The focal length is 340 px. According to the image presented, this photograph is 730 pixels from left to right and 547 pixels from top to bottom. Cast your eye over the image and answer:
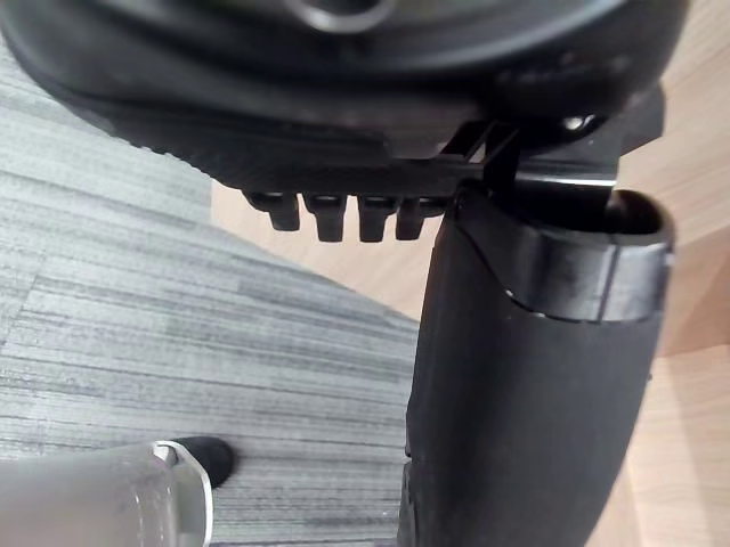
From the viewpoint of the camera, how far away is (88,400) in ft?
1.358

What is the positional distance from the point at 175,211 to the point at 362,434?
0.457m

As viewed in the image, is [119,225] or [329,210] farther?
[119,225]

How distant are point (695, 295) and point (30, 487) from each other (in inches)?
21.40

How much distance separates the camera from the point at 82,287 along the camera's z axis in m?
0.453

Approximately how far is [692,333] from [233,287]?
0.706m

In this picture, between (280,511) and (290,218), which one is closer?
(290,218)

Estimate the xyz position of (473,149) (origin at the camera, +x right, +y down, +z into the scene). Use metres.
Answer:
(0.017, -0.026, 0.062)

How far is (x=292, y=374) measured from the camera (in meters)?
0.524

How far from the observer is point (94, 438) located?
15.94 inches

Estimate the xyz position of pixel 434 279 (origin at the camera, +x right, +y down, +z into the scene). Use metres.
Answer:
(0.010, -0.002, 0.063)

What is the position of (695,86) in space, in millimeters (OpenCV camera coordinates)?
(206, -134, 219)

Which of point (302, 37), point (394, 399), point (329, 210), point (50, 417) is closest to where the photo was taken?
point (302, 37)

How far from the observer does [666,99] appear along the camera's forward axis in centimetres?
23.0

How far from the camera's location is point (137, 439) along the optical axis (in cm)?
42.2

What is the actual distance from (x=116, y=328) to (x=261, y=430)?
0.765 feet

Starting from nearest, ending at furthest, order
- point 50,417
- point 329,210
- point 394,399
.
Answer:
point 329,210
point 50,417
point 394,399

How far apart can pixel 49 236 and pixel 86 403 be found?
0.763 ft

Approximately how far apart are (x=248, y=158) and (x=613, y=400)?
7.5cm

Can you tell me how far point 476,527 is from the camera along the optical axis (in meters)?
0.055

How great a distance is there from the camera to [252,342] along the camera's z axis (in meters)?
0.516

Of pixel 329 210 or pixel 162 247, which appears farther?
pixel 162 247

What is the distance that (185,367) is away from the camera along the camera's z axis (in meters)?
0.469
